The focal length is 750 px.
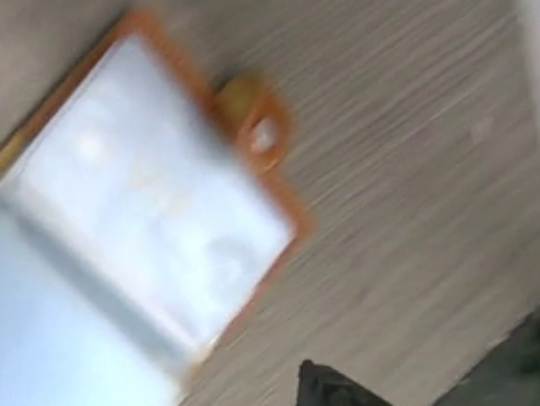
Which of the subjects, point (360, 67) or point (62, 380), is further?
point (360, 67)

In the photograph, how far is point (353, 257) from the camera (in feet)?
1.014

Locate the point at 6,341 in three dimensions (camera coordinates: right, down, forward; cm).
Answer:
(-7.9, 4.1, 21.5)

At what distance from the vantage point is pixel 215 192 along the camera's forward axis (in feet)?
0.843

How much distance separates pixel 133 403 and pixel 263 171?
0.305ft

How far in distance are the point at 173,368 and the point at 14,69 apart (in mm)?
110

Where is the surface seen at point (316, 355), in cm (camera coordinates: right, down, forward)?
(1.8, 6.0, 30.1)

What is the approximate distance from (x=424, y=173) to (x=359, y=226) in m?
0.041

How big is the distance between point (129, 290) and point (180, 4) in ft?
0.313

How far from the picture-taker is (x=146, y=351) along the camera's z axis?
0.243 metres

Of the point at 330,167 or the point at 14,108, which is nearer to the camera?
the point at 14,108

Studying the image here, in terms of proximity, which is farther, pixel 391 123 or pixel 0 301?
pixel 391 123

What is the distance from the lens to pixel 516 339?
0.377 meters

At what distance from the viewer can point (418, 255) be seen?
0.332m

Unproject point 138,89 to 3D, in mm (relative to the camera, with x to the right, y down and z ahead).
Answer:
(-41, -36, 238)

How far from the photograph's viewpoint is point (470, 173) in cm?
34.8

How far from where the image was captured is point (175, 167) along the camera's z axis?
0.809ft

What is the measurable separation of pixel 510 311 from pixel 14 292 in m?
0.246

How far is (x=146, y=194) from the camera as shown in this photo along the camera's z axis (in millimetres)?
241

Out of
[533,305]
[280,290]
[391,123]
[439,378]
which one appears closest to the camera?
[280,290]

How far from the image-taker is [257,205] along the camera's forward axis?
269mm

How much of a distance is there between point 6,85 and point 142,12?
52mm

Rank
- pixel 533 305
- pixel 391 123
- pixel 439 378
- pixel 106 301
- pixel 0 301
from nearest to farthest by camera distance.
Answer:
pixel 0 301
pixel 106 301
pixel 391 123
pixel 439 378
pixel 533 305
